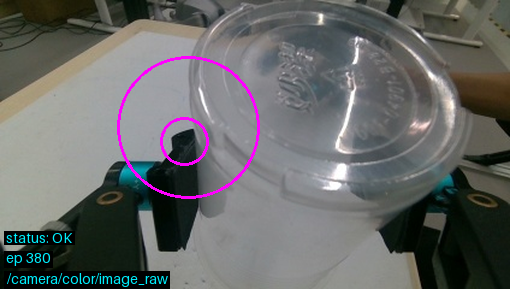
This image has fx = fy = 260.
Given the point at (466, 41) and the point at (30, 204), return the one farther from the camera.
the point at (466, 41)
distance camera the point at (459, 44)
208 cm
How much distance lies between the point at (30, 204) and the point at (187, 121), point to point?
20 cm
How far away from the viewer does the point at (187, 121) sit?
37 cm
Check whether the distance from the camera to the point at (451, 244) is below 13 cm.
yes
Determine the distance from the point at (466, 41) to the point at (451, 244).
268 cm
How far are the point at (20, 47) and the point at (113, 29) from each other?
63 cm
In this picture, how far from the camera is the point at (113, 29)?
206 cm
